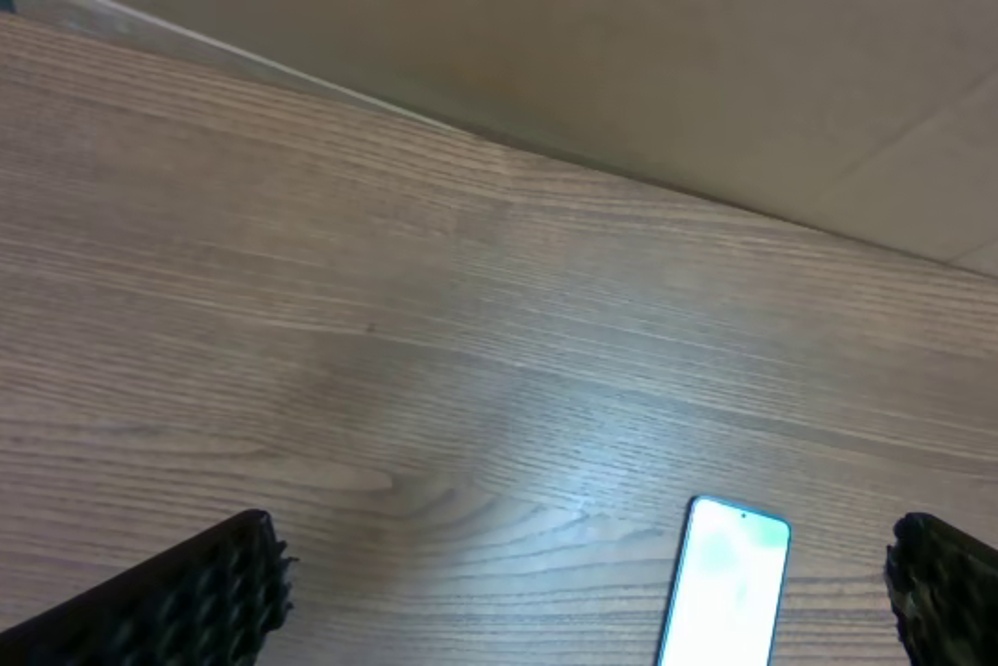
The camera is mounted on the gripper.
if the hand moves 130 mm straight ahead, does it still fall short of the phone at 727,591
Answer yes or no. yes
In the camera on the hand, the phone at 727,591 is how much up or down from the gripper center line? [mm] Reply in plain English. Should be 263 mm down.
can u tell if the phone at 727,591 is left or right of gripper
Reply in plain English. Pretty sure it's right.
